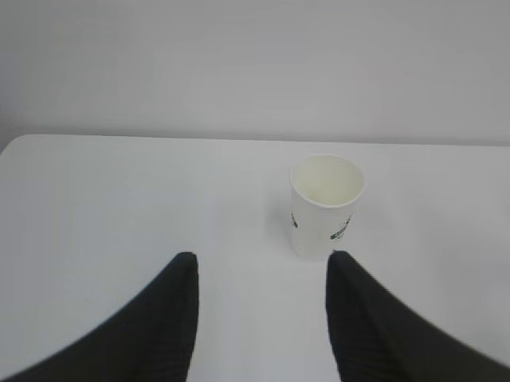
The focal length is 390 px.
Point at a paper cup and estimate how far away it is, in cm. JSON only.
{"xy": [327, 182], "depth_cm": 47.7}
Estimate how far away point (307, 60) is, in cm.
59.6
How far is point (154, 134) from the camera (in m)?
0.70
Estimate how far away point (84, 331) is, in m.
0.41
